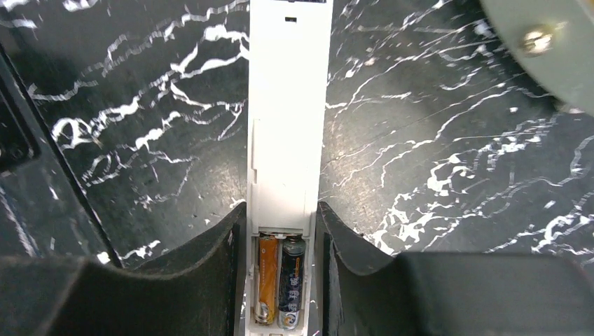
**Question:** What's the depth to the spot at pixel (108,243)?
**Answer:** Approximately 30.2cm

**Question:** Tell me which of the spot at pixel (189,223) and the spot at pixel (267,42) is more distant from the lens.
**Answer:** The spot at pixel (189,223)

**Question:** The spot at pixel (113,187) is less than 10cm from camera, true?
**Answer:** Nope

